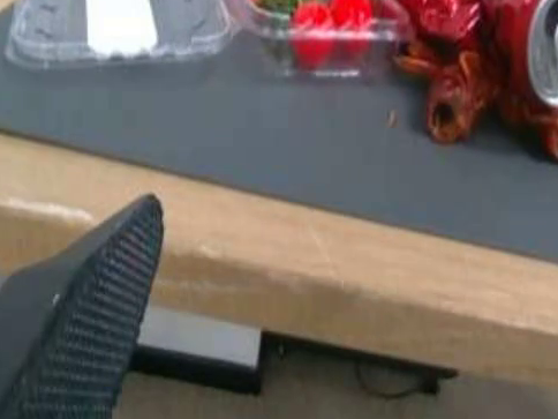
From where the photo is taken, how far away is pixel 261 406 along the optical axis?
3.663 feet

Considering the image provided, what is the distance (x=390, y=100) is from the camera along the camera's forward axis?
300 mm

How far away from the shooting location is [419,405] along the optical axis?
46.30 inches

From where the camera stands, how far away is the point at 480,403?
1.20 metres

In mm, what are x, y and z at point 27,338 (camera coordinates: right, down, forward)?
(-34, 13, 82)

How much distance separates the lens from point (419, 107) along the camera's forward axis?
30.0cm

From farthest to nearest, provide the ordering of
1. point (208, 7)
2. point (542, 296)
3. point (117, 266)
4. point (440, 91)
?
point (208, 7), point (440, 91), point (542, 296), point (117, 266)

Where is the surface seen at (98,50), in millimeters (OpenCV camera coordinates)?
(-83, -56, 266)

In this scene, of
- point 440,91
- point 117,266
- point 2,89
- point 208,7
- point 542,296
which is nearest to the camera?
point 117,266

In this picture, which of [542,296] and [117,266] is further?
[542,296]

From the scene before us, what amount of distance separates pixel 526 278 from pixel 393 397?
102.0 cm

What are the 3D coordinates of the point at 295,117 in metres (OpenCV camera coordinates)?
(0.009, -0.033, 0.269)

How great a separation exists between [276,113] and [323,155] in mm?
34

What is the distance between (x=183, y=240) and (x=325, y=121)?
0.10 meters

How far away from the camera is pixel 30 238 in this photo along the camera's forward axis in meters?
0.20

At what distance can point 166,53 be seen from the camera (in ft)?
0.89

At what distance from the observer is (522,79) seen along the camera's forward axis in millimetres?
260

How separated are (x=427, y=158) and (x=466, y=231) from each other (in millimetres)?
46

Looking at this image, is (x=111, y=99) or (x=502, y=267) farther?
(x=111, y=99)

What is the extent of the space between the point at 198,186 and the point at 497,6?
16.5 centimetres

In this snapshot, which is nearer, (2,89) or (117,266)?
(117,266)

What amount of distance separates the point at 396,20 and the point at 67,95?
0.18 meters

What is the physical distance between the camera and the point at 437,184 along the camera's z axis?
0.25 m
